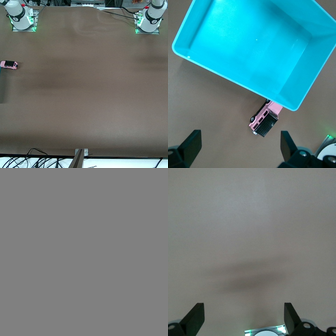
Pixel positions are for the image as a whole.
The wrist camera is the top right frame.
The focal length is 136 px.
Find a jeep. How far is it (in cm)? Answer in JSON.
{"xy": [266, 117], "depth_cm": 40.1}
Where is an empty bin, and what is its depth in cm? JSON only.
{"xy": [243, 42], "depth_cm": 36.8}
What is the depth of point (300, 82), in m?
0.38
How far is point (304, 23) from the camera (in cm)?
38.4
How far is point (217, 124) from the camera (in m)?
0.41
